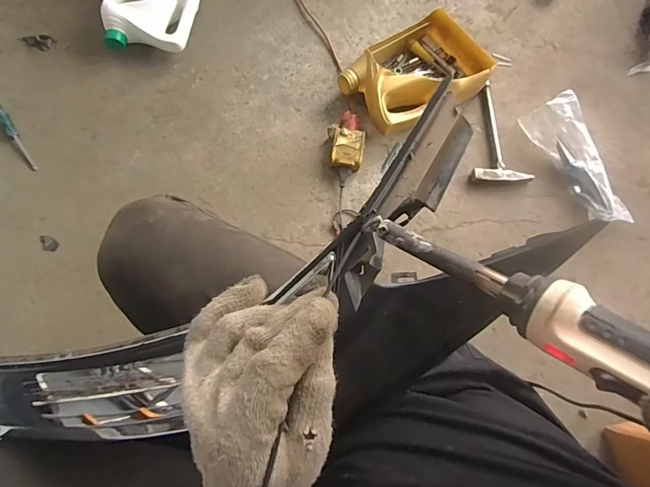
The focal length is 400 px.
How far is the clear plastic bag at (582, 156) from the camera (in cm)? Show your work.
Edges: (563, 91), (630, 223)
True size ≈ 31.3 cm
Apparent size = sqrt((630 - 563)^2 + (223 - 91)^2) = 148 px
Depth = focal length * true size / apparent size = 400 * 31.3 / 148 = 84.6 cm
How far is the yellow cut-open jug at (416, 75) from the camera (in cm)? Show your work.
Edges: (371, 124), (492, 56)
True size ≈ 31.4 cm
Apparent size = sqrt((492 - 371)^2 + (124 - 56)^2) = 139 px
Depth = focal length * true size / apparent size = 400 * 31.4 / 139 = 90.4 cm
